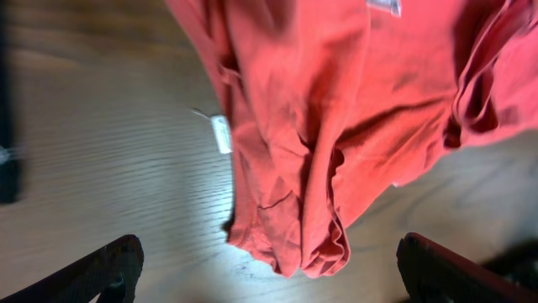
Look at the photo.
Input: Tell me how much farther the gripper must advance to line up with the red cloth @ column 359, row 89. (in cm) Use a full sentence.
Output: Along where the gripper points, the separation between its tips and the red cloth @ column 359, row 89 is 14.5 centimeters.
Input: Estimate the sideways and vertical offset of the red cloth @ column 359, row 89 from the gripper's line of sight. (in cm) Use a full sentence.
Output: Getting the TCP in line with the red cloth @ column 359, row 89 takes 7.0 centimeters to the right and 2.1 centimeters up.
